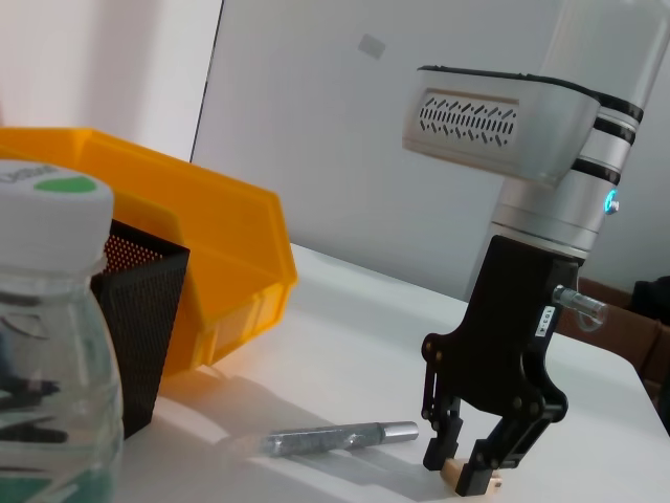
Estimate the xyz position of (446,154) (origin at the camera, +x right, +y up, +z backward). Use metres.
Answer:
(0.062, 0.052, -0.333)

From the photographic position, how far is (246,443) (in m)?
0.379

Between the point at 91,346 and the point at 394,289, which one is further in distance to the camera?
the point at 394,289

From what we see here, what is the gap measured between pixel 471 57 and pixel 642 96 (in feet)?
1.500

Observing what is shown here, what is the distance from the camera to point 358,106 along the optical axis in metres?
0.784

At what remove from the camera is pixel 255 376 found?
1.502ft

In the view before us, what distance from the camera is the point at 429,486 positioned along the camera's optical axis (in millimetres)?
387

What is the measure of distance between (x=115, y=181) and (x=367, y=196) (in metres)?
0.364

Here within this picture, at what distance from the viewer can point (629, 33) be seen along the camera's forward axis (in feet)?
1.008

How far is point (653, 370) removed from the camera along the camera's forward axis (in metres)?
2.268

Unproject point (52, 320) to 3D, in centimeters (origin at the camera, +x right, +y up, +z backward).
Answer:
(-6.3, -1.5, -14.8)

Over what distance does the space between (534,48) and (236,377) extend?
0.524 metres

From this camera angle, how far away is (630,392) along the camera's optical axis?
0.625m

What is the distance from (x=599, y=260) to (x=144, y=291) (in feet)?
7.886

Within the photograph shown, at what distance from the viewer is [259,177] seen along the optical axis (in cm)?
82.8

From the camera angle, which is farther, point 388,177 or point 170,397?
point 388,177

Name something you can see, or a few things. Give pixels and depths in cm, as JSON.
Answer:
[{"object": "art knife", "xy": [340, 436], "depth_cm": 40.0}, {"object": "bottle", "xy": [52, 347], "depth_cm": 15.0}, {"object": "small tan eraser", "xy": [455, 473], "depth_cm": 38.9}]

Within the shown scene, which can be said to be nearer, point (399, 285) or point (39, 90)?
point (39, 90)
